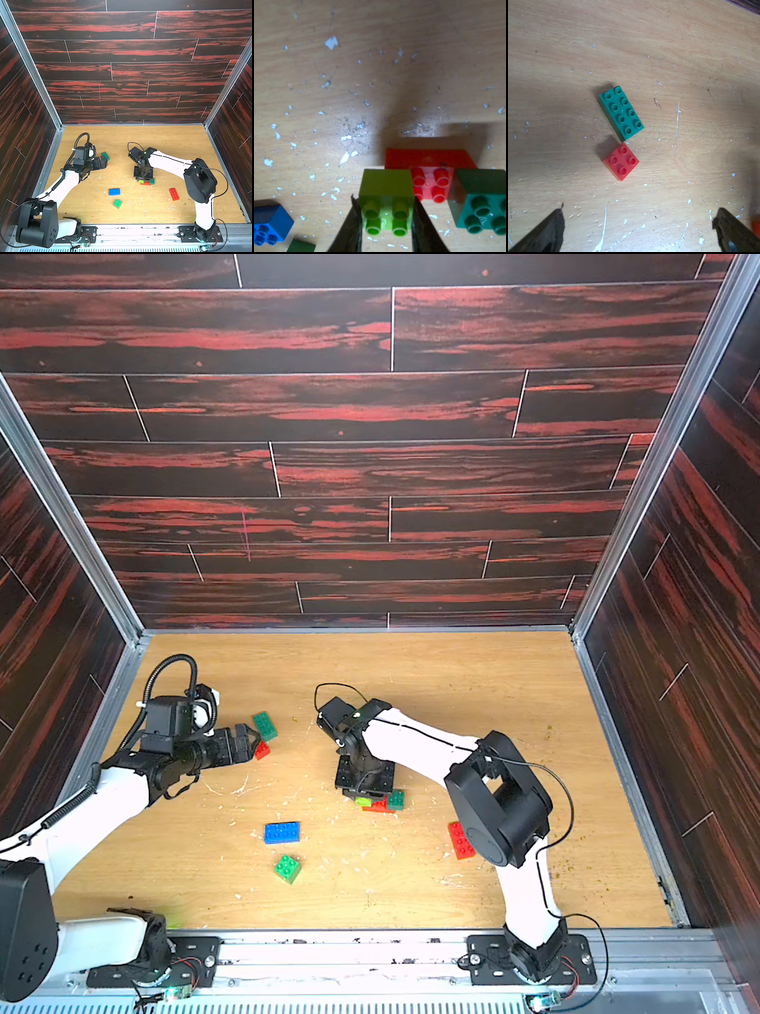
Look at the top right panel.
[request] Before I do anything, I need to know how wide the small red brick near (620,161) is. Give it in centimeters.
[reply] 3 centimeters.
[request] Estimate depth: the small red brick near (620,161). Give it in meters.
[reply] 0.19 meters.
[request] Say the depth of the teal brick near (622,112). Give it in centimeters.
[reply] 20 centimeters.
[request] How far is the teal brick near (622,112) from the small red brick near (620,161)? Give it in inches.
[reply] 2 inches.
